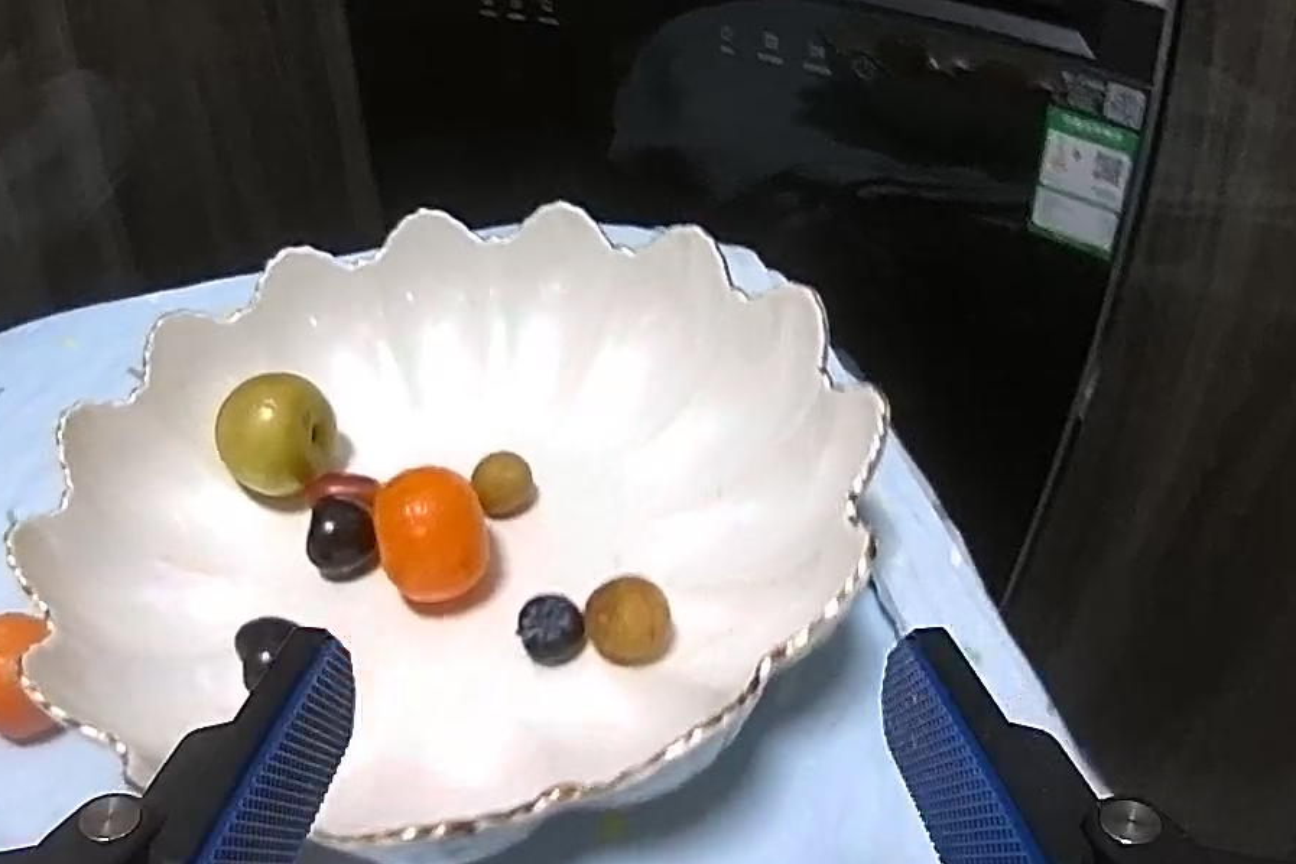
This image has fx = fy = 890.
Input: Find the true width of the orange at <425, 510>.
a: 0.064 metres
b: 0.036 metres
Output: b
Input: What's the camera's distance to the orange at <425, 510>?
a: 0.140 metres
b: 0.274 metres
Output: b
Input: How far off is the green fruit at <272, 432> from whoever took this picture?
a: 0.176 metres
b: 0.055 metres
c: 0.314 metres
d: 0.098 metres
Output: c
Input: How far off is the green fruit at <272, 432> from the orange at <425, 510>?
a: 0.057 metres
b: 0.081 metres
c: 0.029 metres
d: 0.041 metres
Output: b
